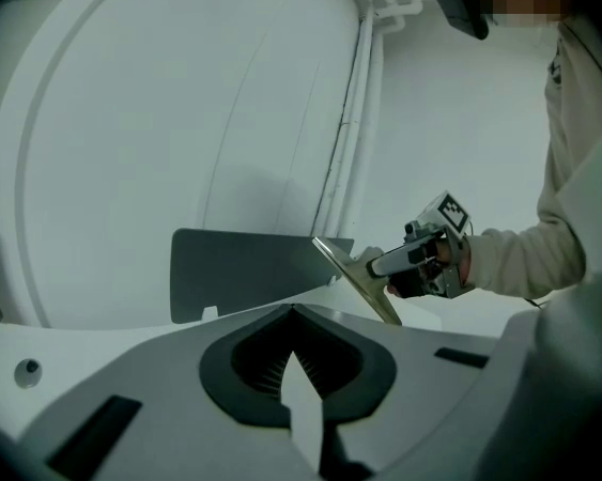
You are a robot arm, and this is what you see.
What's the distance from my viewpoint to the dark grey panel at pixel <247, 274>?
A. 6.0 centimeters B. 11.6 centimeters C. 43.4 centimeters D. 22.5 centimeters
=> C. 43.4 centimeters
The point at <321, 258> nearer to the lens than the board at pixel <359, 278>?
A. No B. Yes
=> A. No
What is the distance between the camera and the point at <363, 154>?
A. 158.6 centimeters B. 76.7 centimeters
=> B. 76.7 centimeters
So how far away from us is the point at <266, 114> in this picture?
A. 22.2 centimeters B. 96.0 centimeters C. 46.1 centimeters D. 10.6 centimeters
=> C. 46.1 centimeters
Of the point at <290, 181> and the point at <352, 264>, which one is farther from the camera?
A. the point at <290, 181> B. the point at <352, 264>
=> A. the point at <290, 181>
